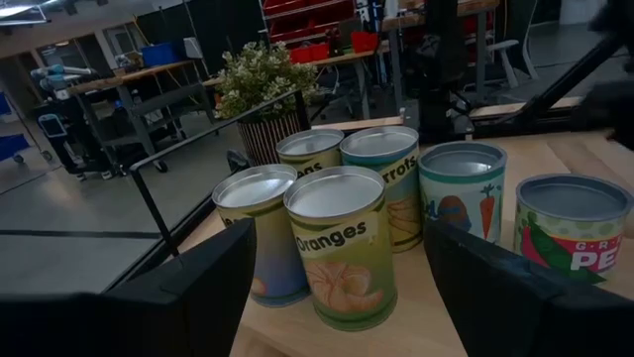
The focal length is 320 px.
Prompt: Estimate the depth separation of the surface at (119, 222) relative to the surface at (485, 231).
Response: 2.22 metres

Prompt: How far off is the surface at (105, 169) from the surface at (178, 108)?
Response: 1.05 metres

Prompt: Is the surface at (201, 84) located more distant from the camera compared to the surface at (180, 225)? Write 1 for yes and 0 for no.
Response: 1

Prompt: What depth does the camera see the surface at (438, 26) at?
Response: 0.50 metres

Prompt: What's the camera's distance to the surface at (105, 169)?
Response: 3.50 metres

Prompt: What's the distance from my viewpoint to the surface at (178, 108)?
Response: 3.83 metres

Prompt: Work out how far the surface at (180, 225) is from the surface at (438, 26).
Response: 0.51 metres

